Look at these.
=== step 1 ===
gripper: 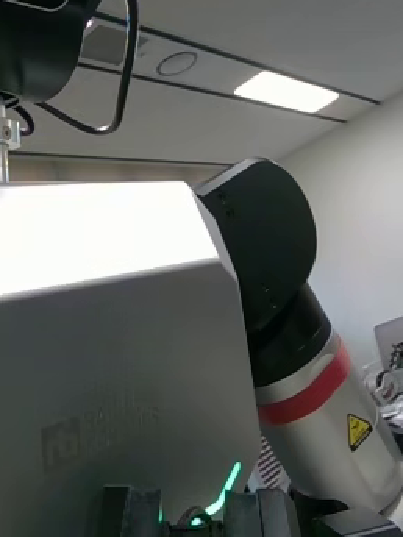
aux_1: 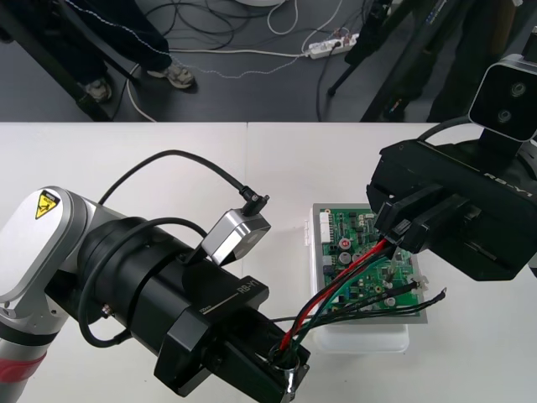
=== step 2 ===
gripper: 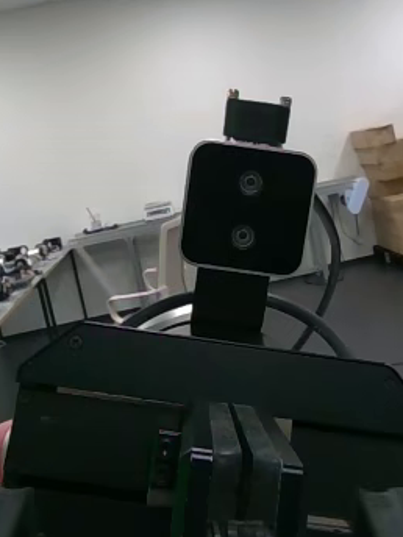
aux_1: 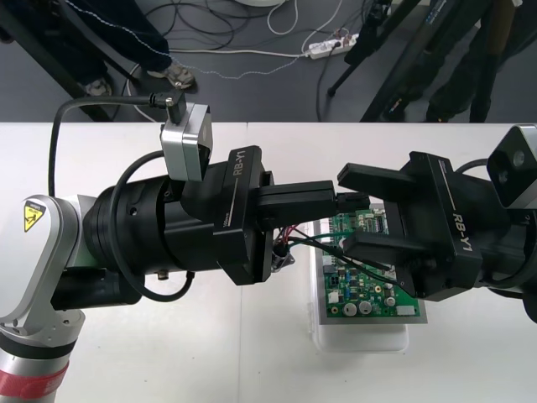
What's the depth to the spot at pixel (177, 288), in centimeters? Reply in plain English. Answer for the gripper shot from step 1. The spot at pixel (177, 288) sits about 26 centimeters away.
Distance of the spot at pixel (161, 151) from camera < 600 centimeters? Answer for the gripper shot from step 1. yes
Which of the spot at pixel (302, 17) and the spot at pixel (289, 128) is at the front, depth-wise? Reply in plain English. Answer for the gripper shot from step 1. It looks like the spot at pixel (302, 17) is nearer.
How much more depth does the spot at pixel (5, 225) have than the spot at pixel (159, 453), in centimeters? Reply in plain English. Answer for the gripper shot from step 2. The spot at pixel (5, 225) is 494 centimeters farther back.
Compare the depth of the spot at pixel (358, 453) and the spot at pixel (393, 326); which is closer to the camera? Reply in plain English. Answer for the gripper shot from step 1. The closer one is the spot at pixel (358, 453).
